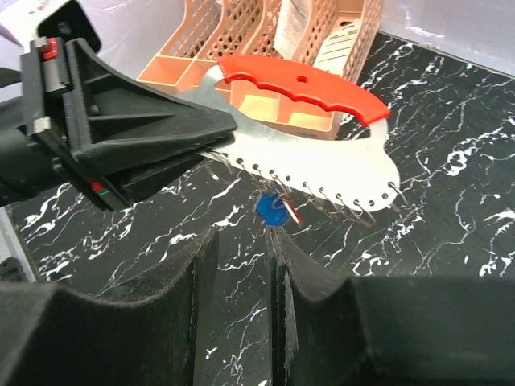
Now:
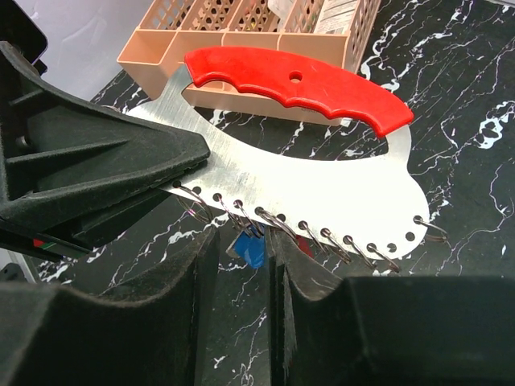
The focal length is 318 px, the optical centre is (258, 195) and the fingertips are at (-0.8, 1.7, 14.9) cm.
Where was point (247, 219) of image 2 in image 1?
[262, 177]
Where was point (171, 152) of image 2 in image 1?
[208, 124]
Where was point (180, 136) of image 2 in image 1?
[214, 113]
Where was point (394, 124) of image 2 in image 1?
[375, 116]
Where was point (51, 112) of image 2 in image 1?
[112, 92]
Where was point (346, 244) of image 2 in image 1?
[337, 200]
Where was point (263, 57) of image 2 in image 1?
[278, 64]
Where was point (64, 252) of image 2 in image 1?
[112, 202]
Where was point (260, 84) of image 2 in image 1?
[275, 83]
